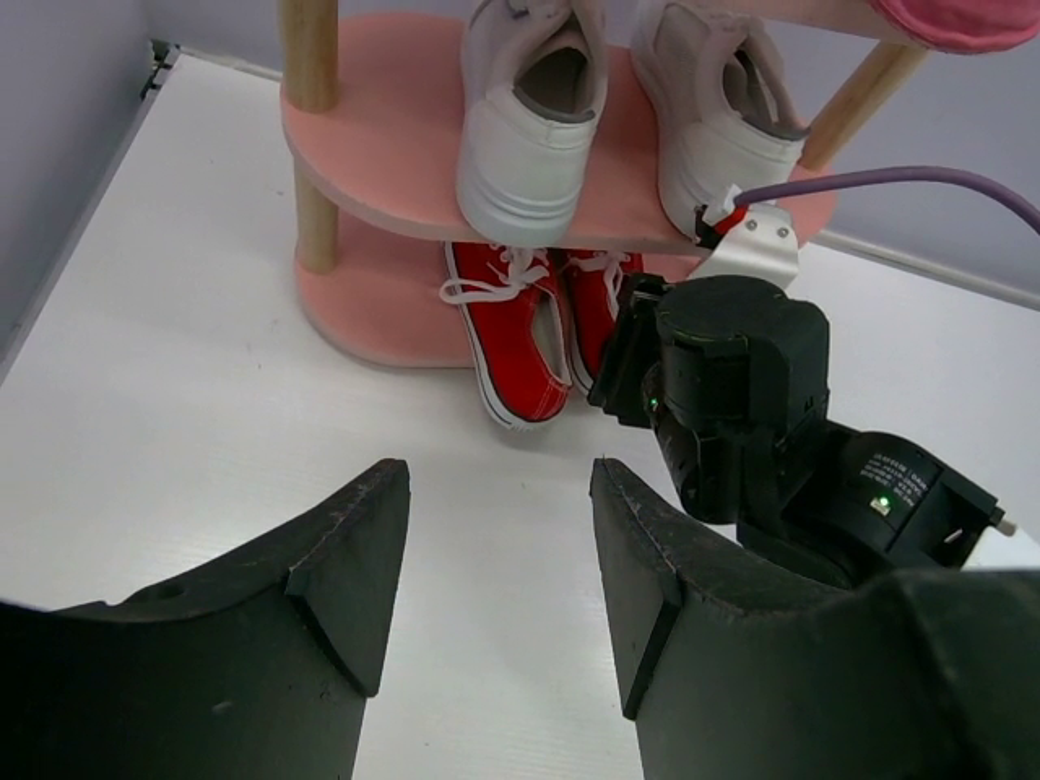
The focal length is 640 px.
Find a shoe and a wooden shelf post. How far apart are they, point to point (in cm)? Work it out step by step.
Shoe: pixel (532, 52), depth ≈ 33.1 cm
Wooden shelf post: pixel (889, 64), depth ≈ 39.0 cm
Difference across the image ≈ 22.4 cm
Depth difference = 39.0 - 33.1 = 5.9 cm
Distance = √(difference across the image² + depth difference²) = √(22.4² + 5.9²) = 23.2 cm
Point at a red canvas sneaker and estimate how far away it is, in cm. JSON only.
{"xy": [593, 275], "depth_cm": 50.7}
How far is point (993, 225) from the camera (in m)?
0.72
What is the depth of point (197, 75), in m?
0.60
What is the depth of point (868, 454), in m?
0.28
